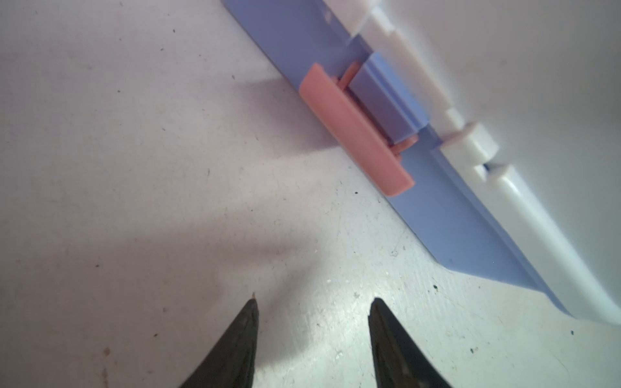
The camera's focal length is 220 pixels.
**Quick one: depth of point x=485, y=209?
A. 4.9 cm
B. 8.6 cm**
B

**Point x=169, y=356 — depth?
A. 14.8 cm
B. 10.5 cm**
B

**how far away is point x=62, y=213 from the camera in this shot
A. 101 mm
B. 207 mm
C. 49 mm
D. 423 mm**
A

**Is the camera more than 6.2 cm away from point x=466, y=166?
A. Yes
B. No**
A

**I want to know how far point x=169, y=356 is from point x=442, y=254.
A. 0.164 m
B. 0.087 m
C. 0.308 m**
A

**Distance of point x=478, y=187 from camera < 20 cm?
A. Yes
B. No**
A

